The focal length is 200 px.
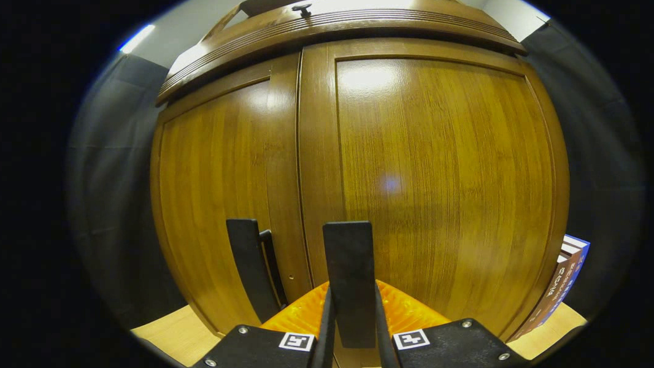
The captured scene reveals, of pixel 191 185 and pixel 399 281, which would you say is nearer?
pixel 399 281

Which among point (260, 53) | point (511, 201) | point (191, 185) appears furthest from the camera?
point (191, 185)

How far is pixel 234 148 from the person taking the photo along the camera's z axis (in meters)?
0.192

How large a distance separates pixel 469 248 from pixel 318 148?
6.96 inches

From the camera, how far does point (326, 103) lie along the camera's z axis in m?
0.163

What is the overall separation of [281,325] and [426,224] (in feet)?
0.465

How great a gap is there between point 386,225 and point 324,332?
111 millimetres

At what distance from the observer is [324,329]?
2.88 inches

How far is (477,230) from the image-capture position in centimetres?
13.8

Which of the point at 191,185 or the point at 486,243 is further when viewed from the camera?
the point at 191,185

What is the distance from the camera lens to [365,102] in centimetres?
15.8

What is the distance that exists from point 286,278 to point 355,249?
0.104 metres

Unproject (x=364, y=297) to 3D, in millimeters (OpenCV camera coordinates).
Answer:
(24, 90, 114)

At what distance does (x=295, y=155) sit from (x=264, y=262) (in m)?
0.109

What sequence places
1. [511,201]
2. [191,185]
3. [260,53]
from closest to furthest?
[511,201] → [260,53] → [191,185]

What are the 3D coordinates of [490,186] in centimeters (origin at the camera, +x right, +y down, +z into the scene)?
(15.1, 0.1, 13.5)

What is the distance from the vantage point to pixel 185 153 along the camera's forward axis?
0.212 metres

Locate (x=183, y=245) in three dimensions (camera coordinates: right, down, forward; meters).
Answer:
(-0.220, 0.100, 0.223)

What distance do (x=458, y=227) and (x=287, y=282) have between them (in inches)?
7.06

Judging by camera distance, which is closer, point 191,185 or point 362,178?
point 362,178

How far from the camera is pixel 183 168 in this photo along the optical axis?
213mm

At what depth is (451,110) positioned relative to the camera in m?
0.141

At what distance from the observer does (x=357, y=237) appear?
12.1 cm
